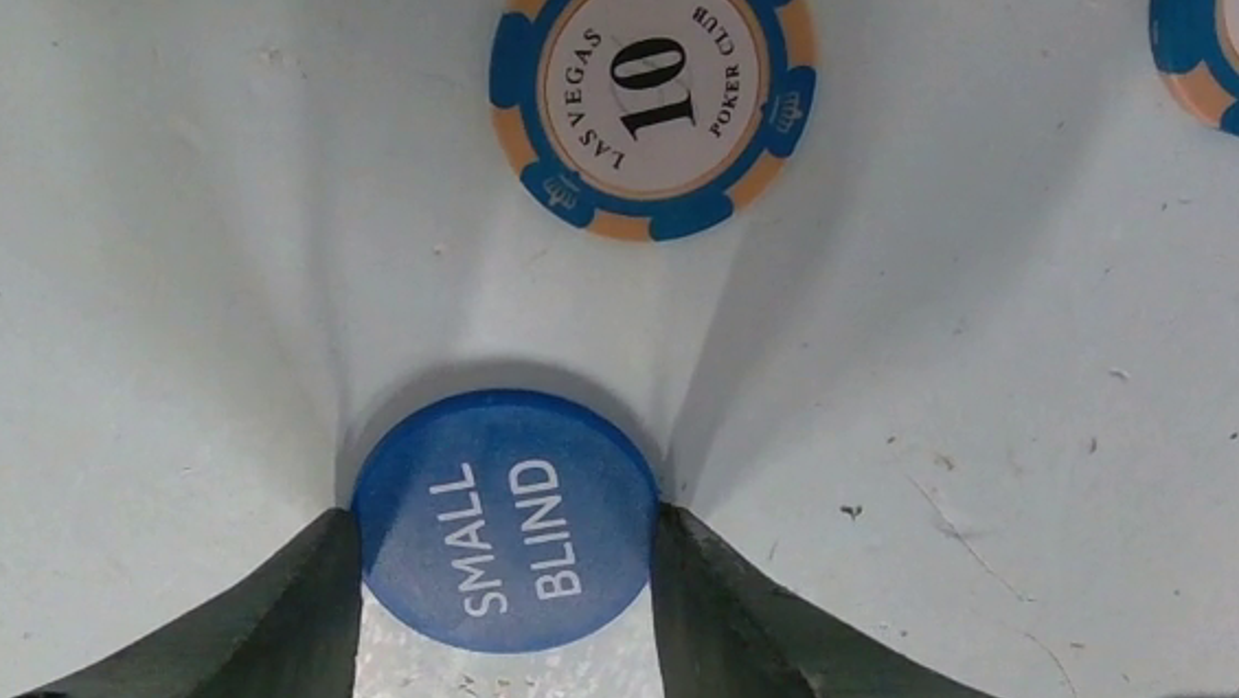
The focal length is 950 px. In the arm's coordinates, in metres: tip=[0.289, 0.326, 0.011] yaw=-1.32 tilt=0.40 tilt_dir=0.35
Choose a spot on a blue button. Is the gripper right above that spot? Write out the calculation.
Blue button: at (505, 490)
Spot straight below the gripper: (506, 525)
Offset right in the picture ≈ 0.000 m
Offset up in the picture ≈ 0.009 m
Picture right, in the arm's axes = (cos(yaw), sin(yaw)) = (cos(-1.32), sin(-1.32)) = (0.248, -0.969)
Picture up, in the arm's axes = (-sin(yaw), cos(yaw)) = (0.969, 0.248)
Move = offset right × picture right + offset up × picture up = 0.000 × (0.248, -0.969) + 0.009 × (0.969, 0.248) = (0.009, 0.002) m
Goal = tip + move = (0.289, 0.326) + (0.009, 0.002) = (0.298, 0.328) m
Distance to move = √(0.009² + 0.002²) = 0.009 m
Lined up (within 0.02 m)? 0.009 < 0.02, so yes
